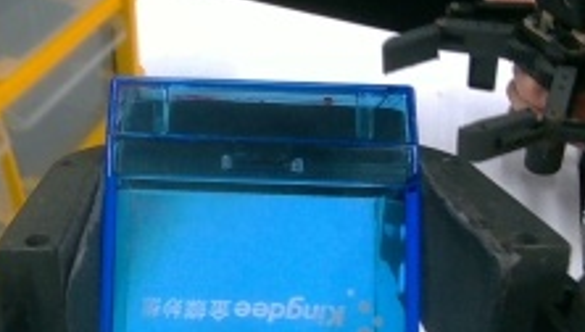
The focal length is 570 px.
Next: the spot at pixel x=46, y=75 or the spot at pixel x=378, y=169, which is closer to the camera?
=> spot at pixel x=378, y=169
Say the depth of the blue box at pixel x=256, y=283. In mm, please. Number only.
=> 77
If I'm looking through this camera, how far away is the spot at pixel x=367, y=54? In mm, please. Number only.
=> 551
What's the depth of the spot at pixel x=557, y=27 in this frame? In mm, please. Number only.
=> 360
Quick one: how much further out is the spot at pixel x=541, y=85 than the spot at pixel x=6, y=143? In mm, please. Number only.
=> 85
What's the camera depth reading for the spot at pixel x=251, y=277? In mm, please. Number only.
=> 77
